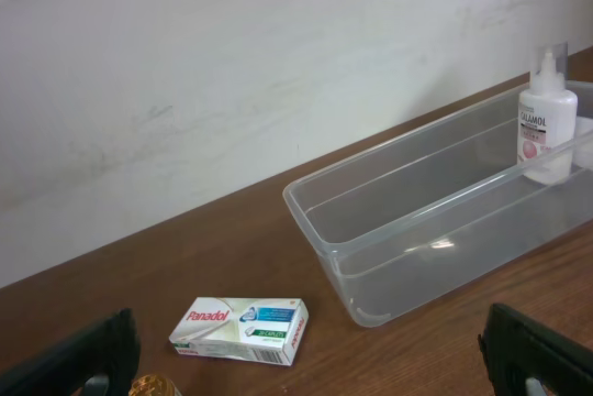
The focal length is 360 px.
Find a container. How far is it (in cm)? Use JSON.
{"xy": [426, 210], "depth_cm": 25.4}
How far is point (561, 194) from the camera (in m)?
0.29
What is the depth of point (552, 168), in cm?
27.6
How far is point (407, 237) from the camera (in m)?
0.26
